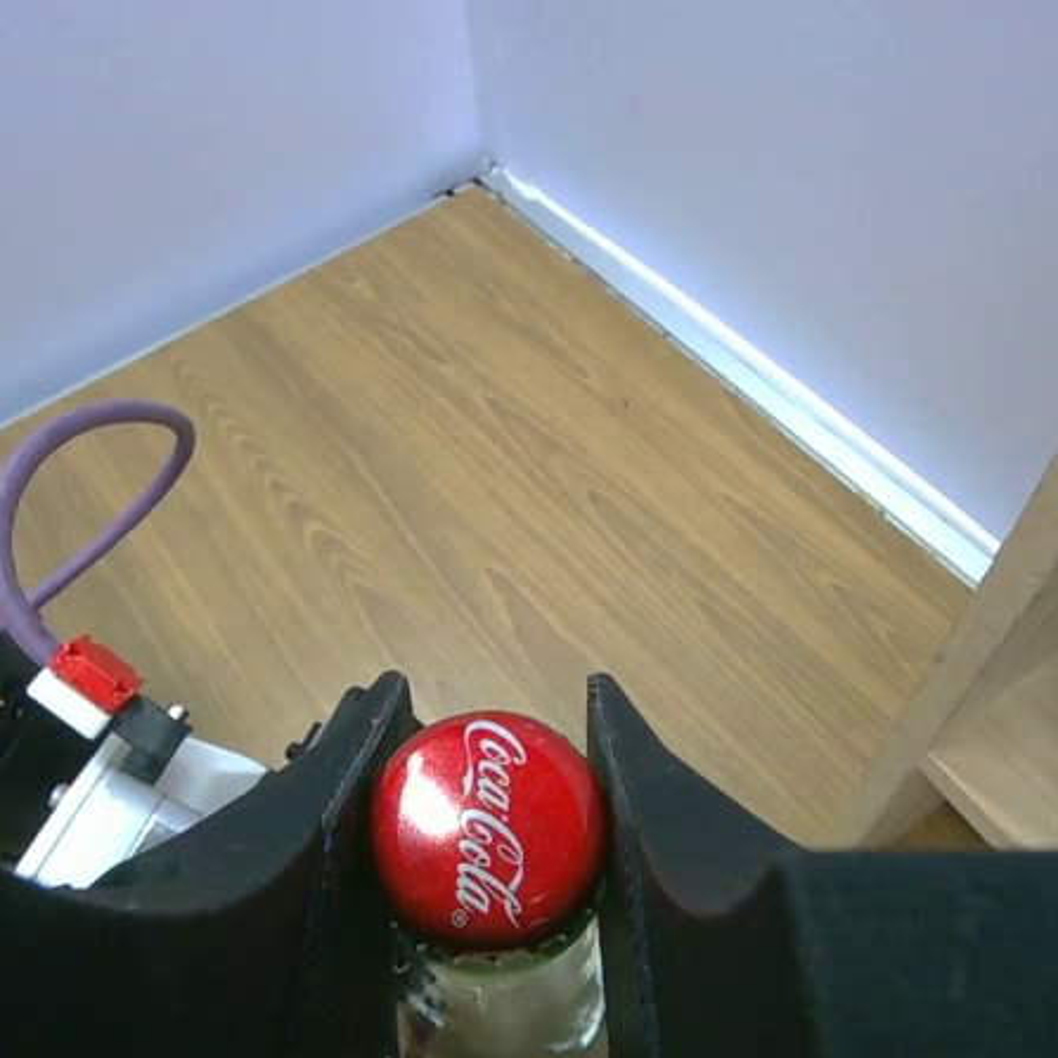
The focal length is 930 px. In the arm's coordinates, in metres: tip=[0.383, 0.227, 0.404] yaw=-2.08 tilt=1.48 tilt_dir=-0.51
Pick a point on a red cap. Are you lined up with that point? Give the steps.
Red cap: at (486, 803)
Going straight down, the gripper lands at: (575, 1051)
Error right in the picture ~ 0.002 m
Error up in the picture ~ -0.032 m (measured parallel to the ground, though from here the point appears above the landing spot)
Picture right, in the arm's axes = (cos(yaw), sin(yaw)) = (cos(-2.08), sin(-2.08)) = (-0.487, -0.873)
Picture up, in the arm's axes = (-sin(yaw), cos(yaw)) = (0.873, -0.487)
Move = error right * picture right + error up * picture up = 0.002 * (-0.487, -0.873) + (-0.032) * (0.873, -0.487) = (-0.029, 0.014) m
New position = tip + move = (0.383, 0.227) + (-0.029, 0.014) = (0.354, 0.241) m
Distance to move = sqrt((-0.029)**2 + 0.014**2) = 0.032 m
Lined up (within 0.02 m)? 0.032 >= 0.02, so no
